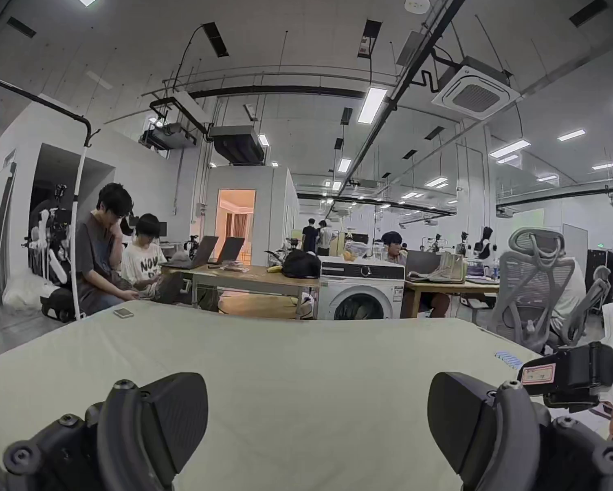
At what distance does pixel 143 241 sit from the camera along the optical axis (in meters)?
1.684

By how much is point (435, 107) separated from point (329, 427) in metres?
7.484

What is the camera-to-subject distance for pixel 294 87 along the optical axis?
356.5 centimetres

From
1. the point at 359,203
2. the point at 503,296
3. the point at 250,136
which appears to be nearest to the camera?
the point at 503,296

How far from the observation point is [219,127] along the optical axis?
15.894 feet

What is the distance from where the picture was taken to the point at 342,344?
0.845 metres

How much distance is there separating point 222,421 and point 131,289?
156.4 cm

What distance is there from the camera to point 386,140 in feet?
24.786

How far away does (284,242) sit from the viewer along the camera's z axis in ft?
21.542

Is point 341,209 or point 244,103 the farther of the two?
point 341,209

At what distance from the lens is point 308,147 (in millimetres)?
7851

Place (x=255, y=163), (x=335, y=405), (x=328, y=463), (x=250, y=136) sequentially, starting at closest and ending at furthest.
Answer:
(x=328, y=463) < (x=335, y=405) < (x=250, y=136) < (x=255, y=163)

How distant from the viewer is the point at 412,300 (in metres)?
1.553

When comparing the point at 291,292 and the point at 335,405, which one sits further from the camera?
the point at 291,292

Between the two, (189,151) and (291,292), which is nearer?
(291,292)

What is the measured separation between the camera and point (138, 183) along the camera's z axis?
4356mm

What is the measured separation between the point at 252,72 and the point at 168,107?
2.069 m

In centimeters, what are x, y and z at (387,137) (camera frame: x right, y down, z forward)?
(282.1, -387.7, 739.5)

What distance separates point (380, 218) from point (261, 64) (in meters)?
6.287

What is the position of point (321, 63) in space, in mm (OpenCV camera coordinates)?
(245, -3330, 3422)

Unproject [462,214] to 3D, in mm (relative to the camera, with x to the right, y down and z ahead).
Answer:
(4498, -991, 5702)

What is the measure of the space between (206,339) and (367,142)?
19.525 feet

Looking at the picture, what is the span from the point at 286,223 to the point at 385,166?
4.549 meters
